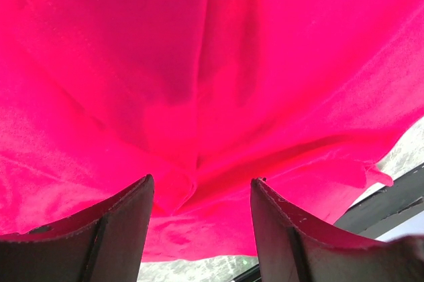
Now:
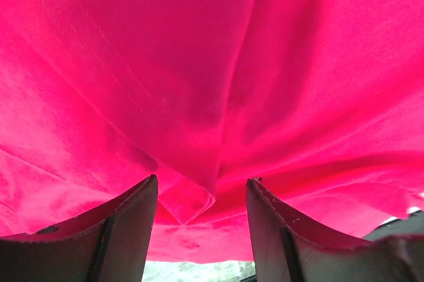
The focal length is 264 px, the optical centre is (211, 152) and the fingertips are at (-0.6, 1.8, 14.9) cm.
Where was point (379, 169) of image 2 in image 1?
[336, 146]
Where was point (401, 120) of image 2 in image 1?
[347, 101]
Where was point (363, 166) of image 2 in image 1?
[322, 145]
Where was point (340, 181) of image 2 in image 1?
[304, 161]
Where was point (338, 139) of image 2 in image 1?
[296, 122]
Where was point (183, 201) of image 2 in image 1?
[169, 192]
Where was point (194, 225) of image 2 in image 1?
[182, 216]
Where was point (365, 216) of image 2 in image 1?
[336, 196]
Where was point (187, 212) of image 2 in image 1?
[173, 202]
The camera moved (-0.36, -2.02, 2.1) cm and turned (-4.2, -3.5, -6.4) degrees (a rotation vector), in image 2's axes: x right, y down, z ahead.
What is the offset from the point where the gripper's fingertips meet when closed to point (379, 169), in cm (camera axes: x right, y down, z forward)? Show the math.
Match in image 1: (336, 146)
Lens distortion: small
Without the rotation = (336, 146) rotated by (4.2, 3.5, 6.4) degrees = (358, 142)
Shift in y = 142 - 169 = -27 px
Pixels from centre = 142 - 152 = -10 px
Depth = (focal length × move down - pixels from centre × move ahead) / shift = (264 × (-2.02) - (-10) × 2.1) / (-27) = (-533.28 - (-21)) / (-27) = -512.28 / (-27) = 19.0 cm
Right of the camera ≈ 12.3 cm
Down from the camera ≈ 1.2 cm
Offset = (right, down, depth) - fingertips = (12.3, 1.2, 19.0) - (-0.6, 1.8, 14.9) = (12.9, -0.6, 4.1) cm
Is that point where the fingertips would close? no
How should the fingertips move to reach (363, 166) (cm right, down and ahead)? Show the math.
Match in image 1: (322, 145)
Lens distortion: small
Without the rotation = (322, 145) rotated by (4.2, 3.5, 6.4) degrees = (343, 139)
Shift in y = 139 - 166 = -27 px
Pixels from centre = 139 - 152 = -13 px
Depth = (focal length × move down - pixels from centre × move ahead) / shift = (264 × (-2.02) - (-13) × 2.1) / (-27) = (-533.28 - (-27.3)) / (-27) = -505.98 / (-27) = 18.7 cm
Right of the camera = (x - centre x) × depth / focal length = (363 - 211) × 18.7 / 264 = 10.8 cm
Down from the camera = (y - centre y) × depth / focal length = (166 - 152) × 18.7 / 264 = 1.0 cm
Offset = (right, down, depth) - fingertips = (10.8, 1.0, 18.7) - (-0.6, 1.8, 14.9) = (11.4, -0.8, 3.8) cm
Is that point where the fingertips would close? no
